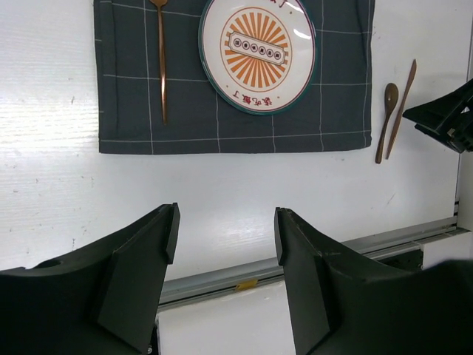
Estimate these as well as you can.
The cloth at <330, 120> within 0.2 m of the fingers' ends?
No.
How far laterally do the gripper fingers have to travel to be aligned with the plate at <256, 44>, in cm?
3.4 cm right.
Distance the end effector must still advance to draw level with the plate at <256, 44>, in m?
0.363 m.
